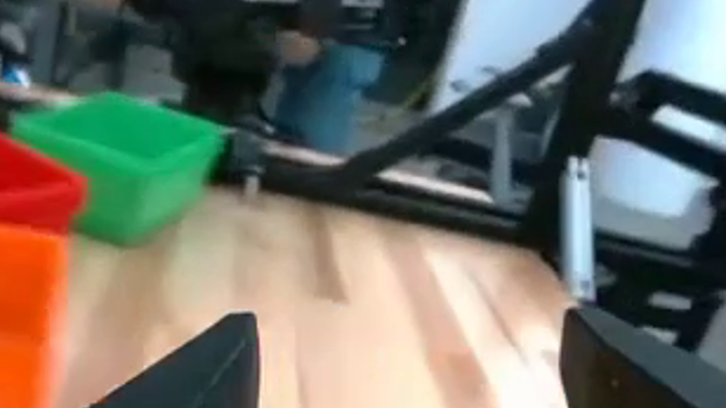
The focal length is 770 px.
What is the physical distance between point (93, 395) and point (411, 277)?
0.333 m

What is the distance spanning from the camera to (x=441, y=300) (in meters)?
0.640

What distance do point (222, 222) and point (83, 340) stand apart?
0.240 metres

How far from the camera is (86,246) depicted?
547 mm

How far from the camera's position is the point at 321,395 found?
17.78 inches

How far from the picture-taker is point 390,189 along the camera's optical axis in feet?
2.757

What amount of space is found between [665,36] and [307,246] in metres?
4.705

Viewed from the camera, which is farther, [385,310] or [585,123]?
[585,123]

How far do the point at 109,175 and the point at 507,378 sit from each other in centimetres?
31.6

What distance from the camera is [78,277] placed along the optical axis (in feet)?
1.646

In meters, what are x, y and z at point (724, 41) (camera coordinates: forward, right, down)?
(4.756, 2.219, -0.998)

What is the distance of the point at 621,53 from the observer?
776mm

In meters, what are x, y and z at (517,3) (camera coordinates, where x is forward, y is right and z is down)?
(4.500, 0.896, -1.167)

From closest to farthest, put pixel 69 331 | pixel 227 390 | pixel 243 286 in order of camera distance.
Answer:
pixel 227 390, pixel 69 331, pixel 243 286

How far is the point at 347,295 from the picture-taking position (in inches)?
23.54

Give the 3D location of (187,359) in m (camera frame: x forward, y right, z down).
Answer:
(0.087, -0.020, 0.018)

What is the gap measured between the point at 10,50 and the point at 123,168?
2001 mm

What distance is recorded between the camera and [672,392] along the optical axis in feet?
0.256

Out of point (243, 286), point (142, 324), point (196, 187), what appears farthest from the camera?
point (196, 187)

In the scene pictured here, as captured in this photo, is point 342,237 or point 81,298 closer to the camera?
point 81,298

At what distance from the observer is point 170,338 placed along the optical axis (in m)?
0.464

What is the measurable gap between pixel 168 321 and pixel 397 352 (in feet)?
0.518

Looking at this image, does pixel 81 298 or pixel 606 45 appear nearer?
pixel 81 298
